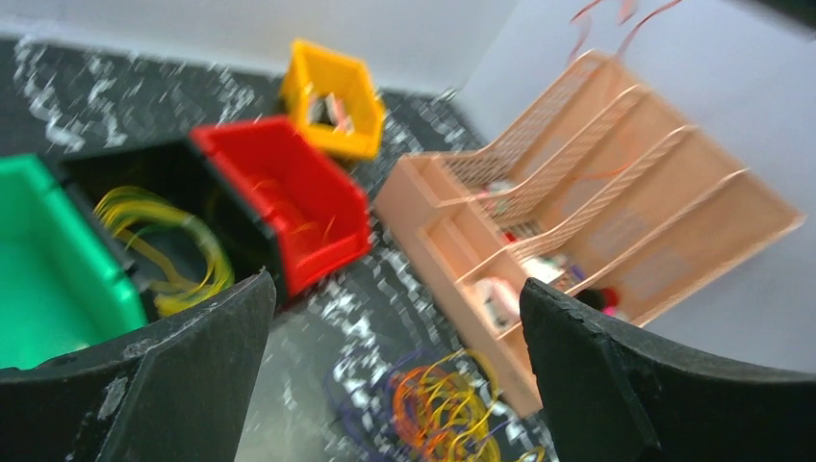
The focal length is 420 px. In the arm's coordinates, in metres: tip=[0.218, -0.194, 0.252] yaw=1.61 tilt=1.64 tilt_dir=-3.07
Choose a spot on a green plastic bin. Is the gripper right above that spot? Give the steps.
Green plastic bin: at (72, 307)
Going straight down, the gripper lands: below the picture
Error right in the picture ~ -0.157 m
Error up in the picture ~ 0.091 m
Picture right, in the arm's axes = (cos(yaw), sin(yaw)) = (cos(1.61), sin(1.61)) = (-0.039, 0.999)
Picture up, in the arm's axes = (-sin(yaw), cos(yaw)) = (-0.999, -0.039)
Move = error right * picture right + error up * picture up = -0.157 * (-0.039, 0.999) + 0.091 * (-0.999, -0.039) = (-0.085, -0.160) m
Goal = tip + move = (0.218, -0.194) + (-0.085, -0.160) = (0.133, -0.354) m
Length of the move = sqrt((-0.085)**2 + (-0.160)**2) = 0.181 m
Lined up (within 0.02 m)? 0.181 >= 0.02, so no
